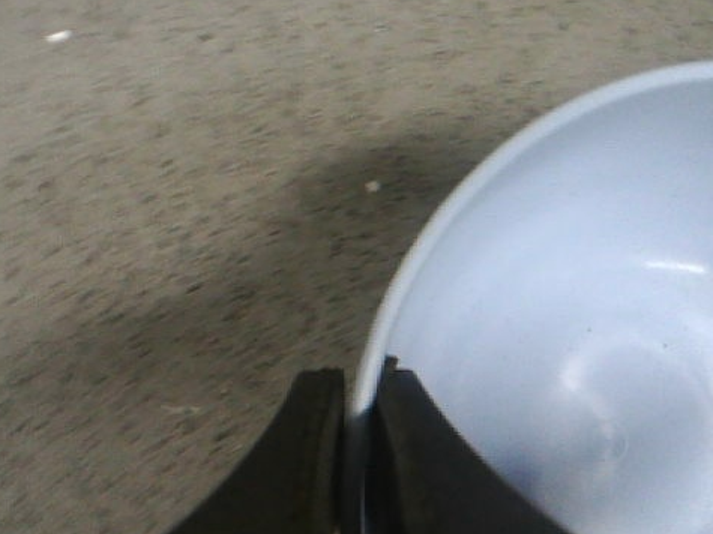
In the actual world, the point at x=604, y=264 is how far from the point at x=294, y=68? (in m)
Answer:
0.143 meters
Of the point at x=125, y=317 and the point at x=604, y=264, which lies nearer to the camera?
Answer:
the point at x=604, y=264
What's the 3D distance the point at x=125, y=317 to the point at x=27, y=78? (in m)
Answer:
0.086 meters
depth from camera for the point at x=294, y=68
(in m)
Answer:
0.258 meters
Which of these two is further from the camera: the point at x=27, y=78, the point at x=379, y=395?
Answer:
the point at x=27, y=78
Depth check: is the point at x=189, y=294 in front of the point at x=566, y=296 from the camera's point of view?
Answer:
nope
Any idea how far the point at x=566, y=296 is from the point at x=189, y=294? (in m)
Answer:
0.127 meters
